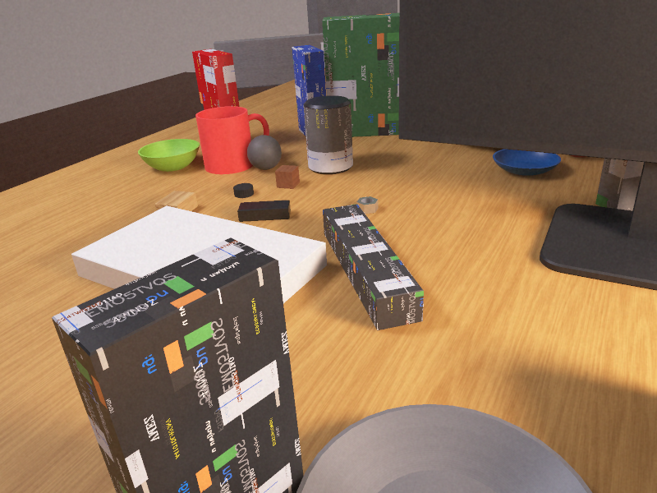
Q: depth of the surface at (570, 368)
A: Approximately 0.430 metres.
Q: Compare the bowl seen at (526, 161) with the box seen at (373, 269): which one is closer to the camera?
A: The box.
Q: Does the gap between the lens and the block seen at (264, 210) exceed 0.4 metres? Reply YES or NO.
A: YES.
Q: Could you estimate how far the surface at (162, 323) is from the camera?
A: Approximately 0.219 metres.
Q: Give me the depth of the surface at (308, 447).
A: Approximately 0.375 metres.
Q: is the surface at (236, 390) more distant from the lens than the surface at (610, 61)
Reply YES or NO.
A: NO.
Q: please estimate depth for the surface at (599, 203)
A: Approximately 0.691 metres.
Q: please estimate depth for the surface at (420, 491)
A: Approximately 0.334 metres.
